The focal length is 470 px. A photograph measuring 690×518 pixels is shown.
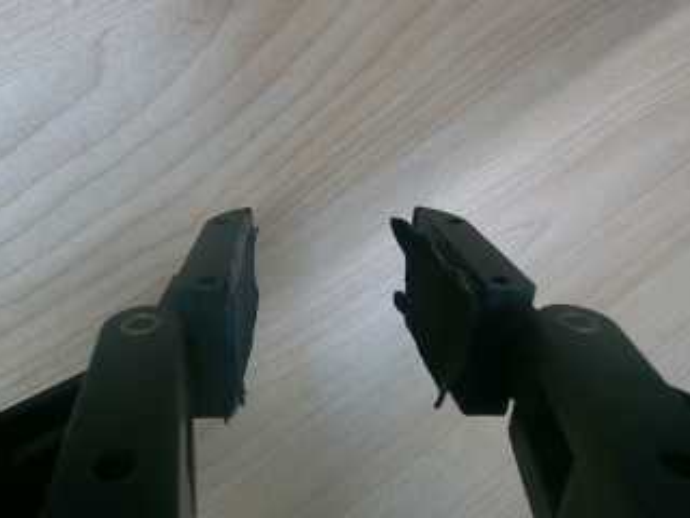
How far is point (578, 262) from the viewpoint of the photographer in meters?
0.182

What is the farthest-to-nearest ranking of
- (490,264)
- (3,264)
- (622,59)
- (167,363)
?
(622,59) > (3,264) > (490,264) > (167,363)

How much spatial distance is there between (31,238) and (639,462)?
6.12 inches

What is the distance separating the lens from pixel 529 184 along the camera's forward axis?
0.177 metres

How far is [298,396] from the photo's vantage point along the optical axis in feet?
0.512

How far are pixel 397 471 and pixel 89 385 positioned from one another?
13.0cm

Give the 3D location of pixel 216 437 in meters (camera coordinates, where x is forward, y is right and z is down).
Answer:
(0.149, -0.042, 0.058)

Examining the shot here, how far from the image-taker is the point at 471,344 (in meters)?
0.083

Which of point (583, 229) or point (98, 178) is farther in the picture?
point (583, 229)

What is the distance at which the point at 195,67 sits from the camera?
148 mm

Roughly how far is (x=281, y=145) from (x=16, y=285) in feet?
0.311

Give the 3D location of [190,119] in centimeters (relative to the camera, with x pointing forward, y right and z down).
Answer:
(14.8, -5.0, -4.5)

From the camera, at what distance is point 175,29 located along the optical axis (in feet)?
0.481

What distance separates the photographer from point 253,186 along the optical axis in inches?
6.00

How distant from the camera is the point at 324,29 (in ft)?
0.520

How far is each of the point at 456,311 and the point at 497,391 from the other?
0.63 inches

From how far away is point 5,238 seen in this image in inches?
5.26

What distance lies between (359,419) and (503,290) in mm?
97

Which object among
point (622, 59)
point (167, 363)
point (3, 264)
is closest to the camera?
point (167, 363)

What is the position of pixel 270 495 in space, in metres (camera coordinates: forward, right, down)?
(0.154, -0.025, 0.079)

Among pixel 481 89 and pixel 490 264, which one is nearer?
pixel 490 264

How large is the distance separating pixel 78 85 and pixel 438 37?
12.3 cm

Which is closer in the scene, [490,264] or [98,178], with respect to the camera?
[490,264]
